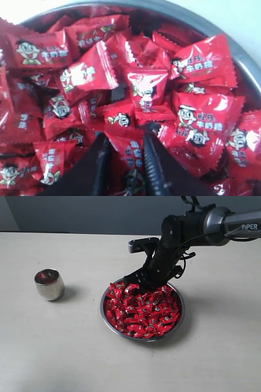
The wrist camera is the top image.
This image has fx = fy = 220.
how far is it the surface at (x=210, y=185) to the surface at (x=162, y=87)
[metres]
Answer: roughly 0.073 m
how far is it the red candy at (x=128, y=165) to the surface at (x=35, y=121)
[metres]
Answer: roughly 0.088 m
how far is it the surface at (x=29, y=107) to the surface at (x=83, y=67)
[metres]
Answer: roughly 0.043 m
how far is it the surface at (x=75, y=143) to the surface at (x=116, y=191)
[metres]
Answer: roughly 0.077 m
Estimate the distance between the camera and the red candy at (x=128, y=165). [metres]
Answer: roughly 0.098 m
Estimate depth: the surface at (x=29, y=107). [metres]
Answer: roughly 0.139 m
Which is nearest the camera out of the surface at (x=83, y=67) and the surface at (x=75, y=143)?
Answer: the surface at (x=83, y=67)
